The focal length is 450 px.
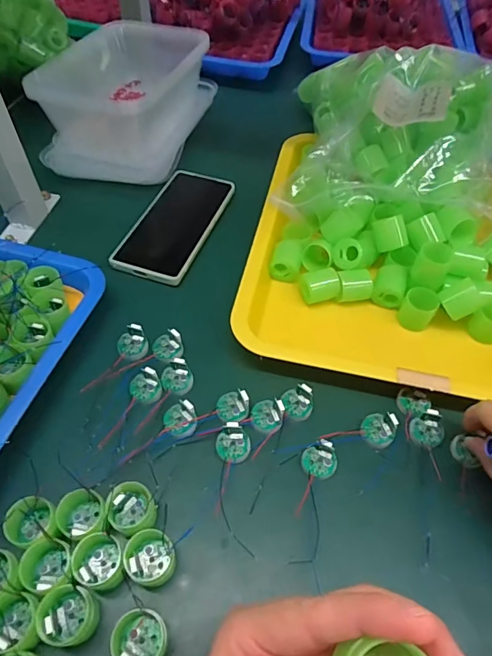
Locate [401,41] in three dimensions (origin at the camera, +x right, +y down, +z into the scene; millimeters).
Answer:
(239, -442, 687)

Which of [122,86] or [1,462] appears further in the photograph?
[122,86]

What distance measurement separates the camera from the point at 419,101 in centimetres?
44.4

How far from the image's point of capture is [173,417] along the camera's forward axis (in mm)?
346

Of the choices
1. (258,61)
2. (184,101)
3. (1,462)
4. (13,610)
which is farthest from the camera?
(258,61)

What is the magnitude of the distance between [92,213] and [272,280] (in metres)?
0.221

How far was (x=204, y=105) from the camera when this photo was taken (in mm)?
580

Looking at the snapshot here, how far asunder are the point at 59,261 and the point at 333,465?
0.944 ft

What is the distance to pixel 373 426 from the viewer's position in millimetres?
346

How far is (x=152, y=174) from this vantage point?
499mm

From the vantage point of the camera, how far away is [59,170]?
0.500 metres

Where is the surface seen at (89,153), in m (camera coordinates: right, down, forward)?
(-0.172, -0.193, 0.493)

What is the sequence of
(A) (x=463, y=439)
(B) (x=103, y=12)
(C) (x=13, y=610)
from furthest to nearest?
1. (B) (x=103, y=12)
2. (A) (x=463, y=439)
3. (C) (x=13, y=610)

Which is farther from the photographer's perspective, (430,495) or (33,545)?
(430,495)

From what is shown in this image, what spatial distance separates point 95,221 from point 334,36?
48.8 cm

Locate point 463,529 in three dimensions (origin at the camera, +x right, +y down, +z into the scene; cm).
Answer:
(15.2, 14.1, 31.2)

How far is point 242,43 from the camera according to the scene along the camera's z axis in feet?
2.201

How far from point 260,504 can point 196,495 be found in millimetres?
46

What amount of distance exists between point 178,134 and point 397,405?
40.5 cm

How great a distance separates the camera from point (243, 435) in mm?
337

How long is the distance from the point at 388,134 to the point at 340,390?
0.285 m

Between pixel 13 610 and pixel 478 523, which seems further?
pixel 478 523

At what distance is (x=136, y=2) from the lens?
0.575 metres
